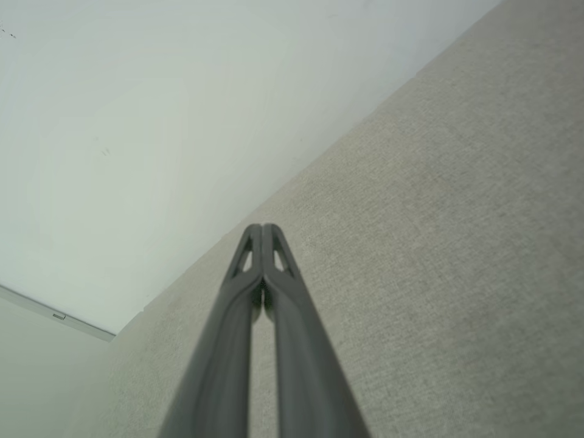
which is deeper the point at [168, 126] or the point at [499, 56]
Answer: point at [168, 126]
Distance from camera to the point at [497, 90]: does it exceed 0.14 m?
Answer: Yep.
For this image, determine the depth of the point at [396, 194]. Use meters.
Answer: 0.264
Measured from the camera, is the point at [5, 395] farther than the point at [535, 170]?
Answer: Yep.
What's the distance from my viewpoint to the point at [505, 384], in meters?
Answer: 0.146
